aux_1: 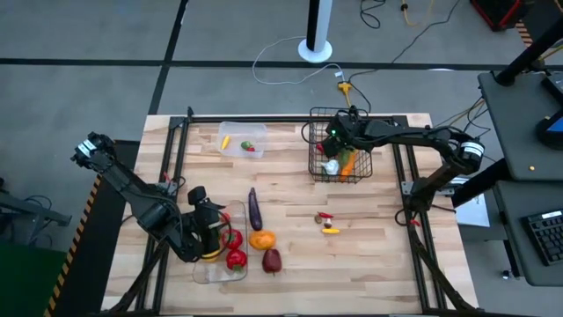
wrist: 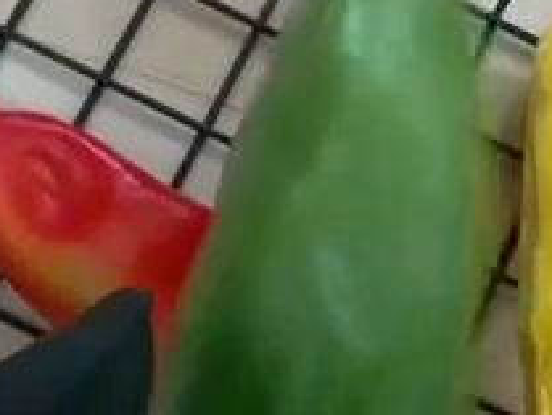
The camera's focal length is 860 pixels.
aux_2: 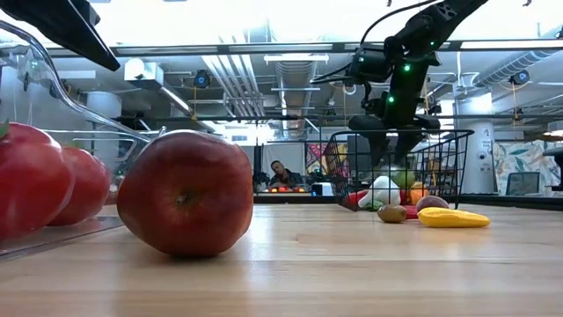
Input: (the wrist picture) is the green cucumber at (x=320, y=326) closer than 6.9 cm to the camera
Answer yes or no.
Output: No.
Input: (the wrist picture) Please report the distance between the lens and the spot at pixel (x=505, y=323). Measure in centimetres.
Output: 19.9 cm.
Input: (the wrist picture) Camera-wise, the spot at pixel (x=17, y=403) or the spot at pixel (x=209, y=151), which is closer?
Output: The spot at pixel (x=17, y=403).
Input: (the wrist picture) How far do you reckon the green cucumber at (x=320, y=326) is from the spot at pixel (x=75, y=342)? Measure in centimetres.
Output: 4.0 cm.
